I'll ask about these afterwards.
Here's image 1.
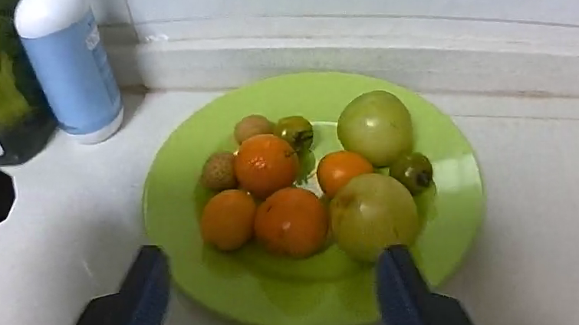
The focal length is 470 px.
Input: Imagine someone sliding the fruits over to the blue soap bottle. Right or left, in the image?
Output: left
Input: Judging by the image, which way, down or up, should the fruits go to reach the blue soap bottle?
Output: up
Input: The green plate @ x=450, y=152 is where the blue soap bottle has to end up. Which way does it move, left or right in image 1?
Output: right
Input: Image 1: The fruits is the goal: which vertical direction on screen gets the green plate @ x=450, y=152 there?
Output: down
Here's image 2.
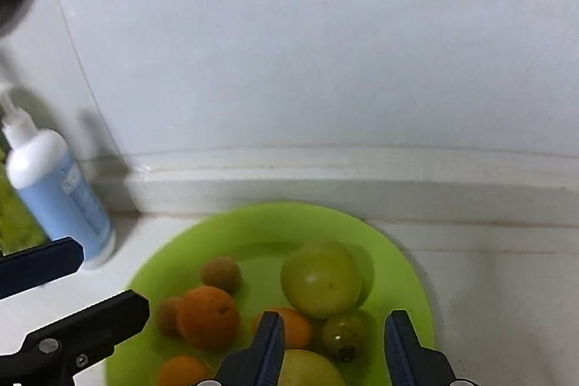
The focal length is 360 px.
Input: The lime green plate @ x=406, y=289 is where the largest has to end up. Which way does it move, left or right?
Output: right
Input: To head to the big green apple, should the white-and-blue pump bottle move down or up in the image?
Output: down
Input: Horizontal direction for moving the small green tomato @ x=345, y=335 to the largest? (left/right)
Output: left
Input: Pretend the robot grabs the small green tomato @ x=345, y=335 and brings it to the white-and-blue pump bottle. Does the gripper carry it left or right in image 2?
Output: left
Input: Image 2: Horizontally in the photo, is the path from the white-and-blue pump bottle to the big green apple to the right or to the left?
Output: right
